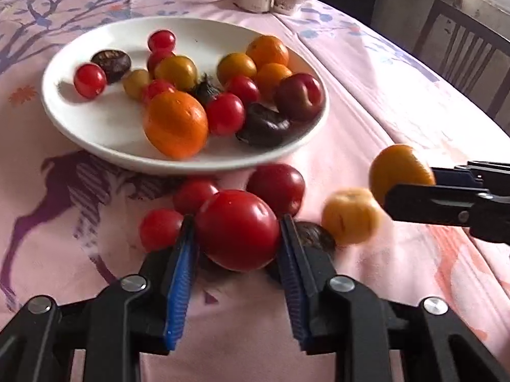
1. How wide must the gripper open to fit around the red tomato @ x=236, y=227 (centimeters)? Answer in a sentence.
I'd say 3 centimetres.
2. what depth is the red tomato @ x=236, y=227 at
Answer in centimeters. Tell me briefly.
Roughly 10 centimetres.
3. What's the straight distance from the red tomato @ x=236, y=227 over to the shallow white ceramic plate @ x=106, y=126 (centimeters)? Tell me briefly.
Around 17 centimetres, point to point.
